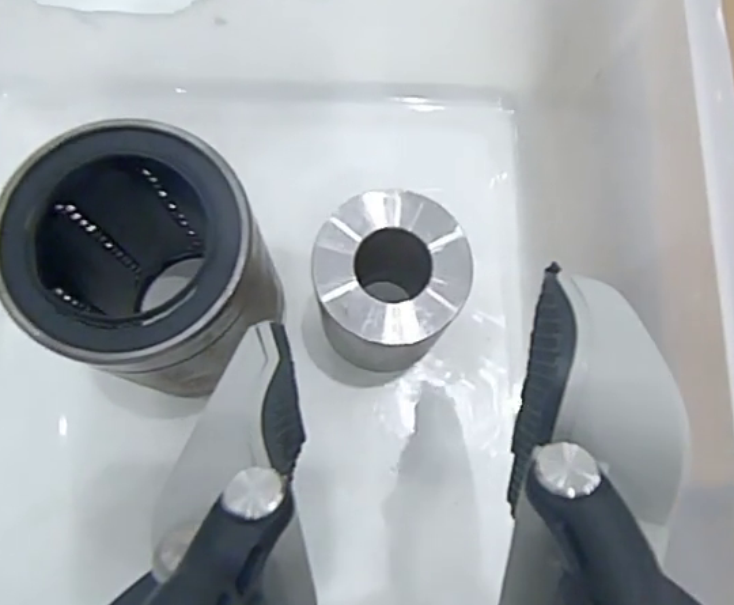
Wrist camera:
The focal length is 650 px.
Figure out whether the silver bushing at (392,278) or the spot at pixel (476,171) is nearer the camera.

the silver bushing at (392,278)

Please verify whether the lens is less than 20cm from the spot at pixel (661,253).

yep

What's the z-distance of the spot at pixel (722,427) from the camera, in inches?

approximately 4.1in

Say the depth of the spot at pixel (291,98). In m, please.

approximately 0.220m

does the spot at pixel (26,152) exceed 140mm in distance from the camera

yep

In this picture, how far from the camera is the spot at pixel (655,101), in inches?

approximately 5.2in

